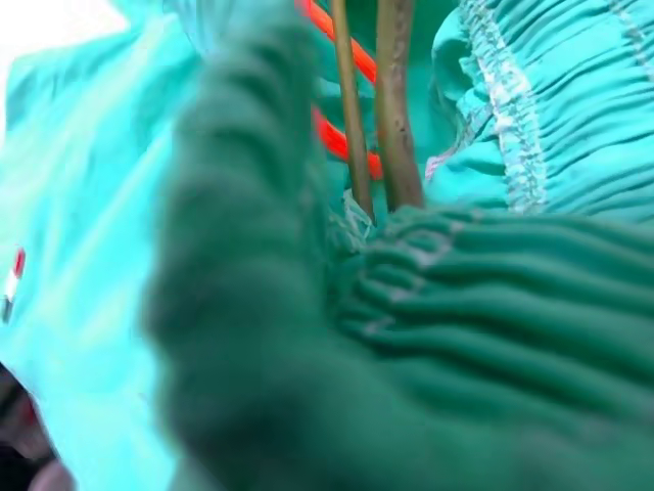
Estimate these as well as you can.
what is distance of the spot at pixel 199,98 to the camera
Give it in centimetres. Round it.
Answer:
Close to 7 centimetres.
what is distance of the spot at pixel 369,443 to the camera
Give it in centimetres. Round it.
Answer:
Close to 7 centimetres.
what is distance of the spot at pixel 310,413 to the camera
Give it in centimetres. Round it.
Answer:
Close to 7 centimetres.
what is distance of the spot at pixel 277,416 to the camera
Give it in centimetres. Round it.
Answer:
Close to 7 centimetres.
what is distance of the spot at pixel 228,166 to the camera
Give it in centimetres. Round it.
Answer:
Close to 6 centimetres.
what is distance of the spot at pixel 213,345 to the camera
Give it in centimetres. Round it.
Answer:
Close to 6 centimetres.
